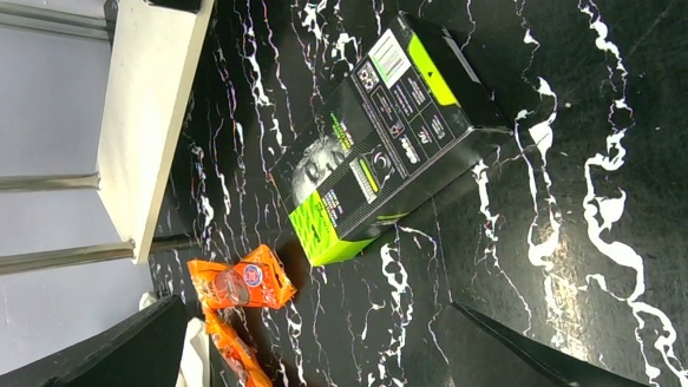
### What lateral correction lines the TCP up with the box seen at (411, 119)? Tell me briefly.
66 mm to the right.

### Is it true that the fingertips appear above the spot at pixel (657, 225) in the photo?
No.

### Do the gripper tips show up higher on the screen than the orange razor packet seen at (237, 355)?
Yes.

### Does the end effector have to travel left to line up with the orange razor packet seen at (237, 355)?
Yes.

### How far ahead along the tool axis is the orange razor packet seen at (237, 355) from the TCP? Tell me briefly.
Approximately 190 mm.

